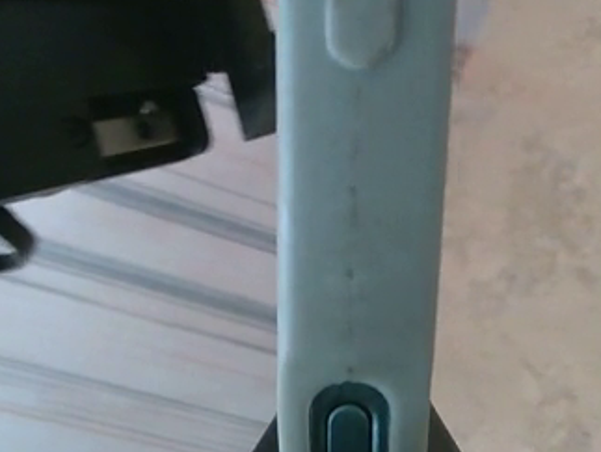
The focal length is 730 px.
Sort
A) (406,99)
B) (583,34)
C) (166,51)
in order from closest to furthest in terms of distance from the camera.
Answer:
(406,99)
(166,51)
(583,34)

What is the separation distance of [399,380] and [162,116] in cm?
14.7

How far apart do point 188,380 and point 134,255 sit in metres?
0.134

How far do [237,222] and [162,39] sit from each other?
0.507 m

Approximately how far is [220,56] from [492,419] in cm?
32.1

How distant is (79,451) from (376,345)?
725 millimetres

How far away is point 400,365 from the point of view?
6.2cm

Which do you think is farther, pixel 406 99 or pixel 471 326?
pixel 471 326

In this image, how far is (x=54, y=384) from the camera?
2.313ft

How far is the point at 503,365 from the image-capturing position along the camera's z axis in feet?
1.456

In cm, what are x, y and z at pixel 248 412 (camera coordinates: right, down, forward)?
(-5.0, 18.3, 74.4)

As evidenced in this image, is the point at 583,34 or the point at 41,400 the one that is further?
the point at 41,400

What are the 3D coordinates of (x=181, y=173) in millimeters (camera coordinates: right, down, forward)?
(-108, -49, 681)

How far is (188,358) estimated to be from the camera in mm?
721

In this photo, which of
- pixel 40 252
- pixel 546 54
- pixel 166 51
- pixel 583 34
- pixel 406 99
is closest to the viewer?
pixel 406 99

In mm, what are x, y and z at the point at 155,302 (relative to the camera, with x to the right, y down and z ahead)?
(-135, 71, 704)

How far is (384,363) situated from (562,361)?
35.9 centimetres

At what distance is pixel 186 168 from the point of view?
680mm

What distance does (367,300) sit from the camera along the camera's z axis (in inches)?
2.36

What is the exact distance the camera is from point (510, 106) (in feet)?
1.753

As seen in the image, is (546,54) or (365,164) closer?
(365,164)

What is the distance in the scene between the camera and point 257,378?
738 mm

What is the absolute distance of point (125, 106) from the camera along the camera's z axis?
0.620ft
